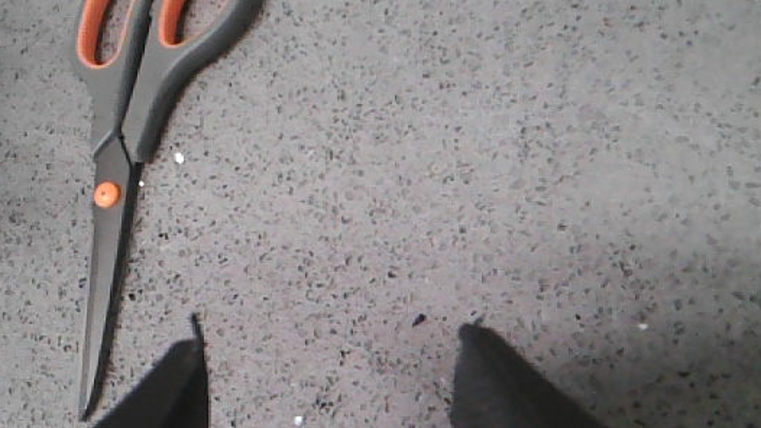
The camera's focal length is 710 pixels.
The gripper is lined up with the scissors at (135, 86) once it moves 3 inches to the left and 0 inches up.
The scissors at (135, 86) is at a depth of 11 inches.
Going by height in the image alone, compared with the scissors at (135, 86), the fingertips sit lower.
